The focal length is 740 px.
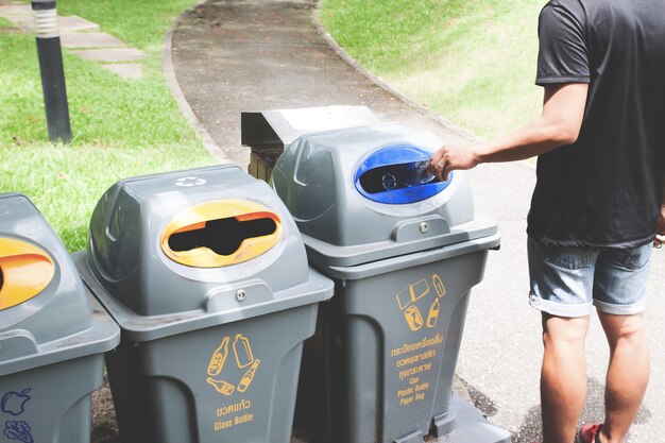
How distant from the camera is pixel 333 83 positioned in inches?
395

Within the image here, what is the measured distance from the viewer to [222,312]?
2.26 meters

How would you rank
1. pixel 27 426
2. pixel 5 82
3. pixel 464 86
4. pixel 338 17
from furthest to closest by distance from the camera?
pixel 338 17 > pixel 464 86 > pixel 5 82 > pixel 27 426

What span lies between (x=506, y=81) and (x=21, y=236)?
26.5ft

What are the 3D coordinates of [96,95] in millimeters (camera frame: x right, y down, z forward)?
(-2527, -1351, 7922)

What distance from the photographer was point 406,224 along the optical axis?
8.54 feet

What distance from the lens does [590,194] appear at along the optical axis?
2453mm

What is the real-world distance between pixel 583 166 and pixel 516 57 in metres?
7.87

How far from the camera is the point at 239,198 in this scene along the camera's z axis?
7.82 ft

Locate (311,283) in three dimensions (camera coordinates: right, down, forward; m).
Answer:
(-0.07, 0.20, 2.46)

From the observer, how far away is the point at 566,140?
7.63 ft

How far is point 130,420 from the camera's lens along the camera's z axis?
251cm

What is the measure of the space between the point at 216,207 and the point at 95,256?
1.66 ft

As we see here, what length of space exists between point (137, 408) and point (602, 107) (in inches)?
70.2

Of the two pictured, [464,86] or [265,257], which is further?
[464,86]

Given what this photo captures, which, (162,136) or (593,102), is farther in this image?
(162,136)

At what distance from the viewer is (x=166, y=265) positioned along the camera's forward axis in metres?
2.21

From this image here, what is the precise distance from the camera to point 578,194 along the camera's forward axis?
97.2 inches

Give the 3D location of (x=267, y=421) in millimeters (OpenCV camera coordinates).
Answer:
(-225, 687, 2549)

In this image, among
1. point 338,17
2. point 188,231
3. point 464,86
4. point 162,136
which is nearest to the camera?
point 188,231

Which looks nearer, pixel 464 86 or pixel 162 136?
pixel 162 136

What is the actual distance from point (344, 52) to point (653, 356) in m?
8.79

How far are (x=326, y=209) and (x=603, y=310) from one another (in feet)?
3.61
